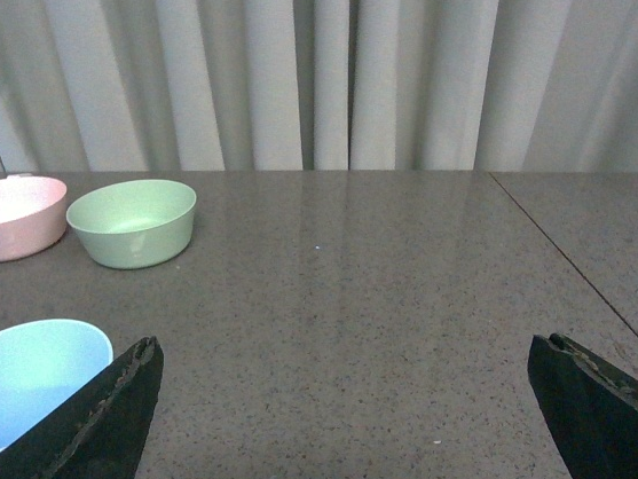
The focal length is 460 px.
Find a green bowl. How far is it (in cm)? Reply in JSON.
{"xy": [113, 224], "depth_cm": 47.8}
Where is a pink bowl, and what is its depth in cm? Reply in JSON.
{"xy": [24, 226], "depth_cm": 41.7}
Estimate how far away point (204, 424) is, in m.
0.271
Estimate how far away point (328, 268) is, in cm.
41.8
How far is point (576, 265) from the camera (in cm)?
41.9
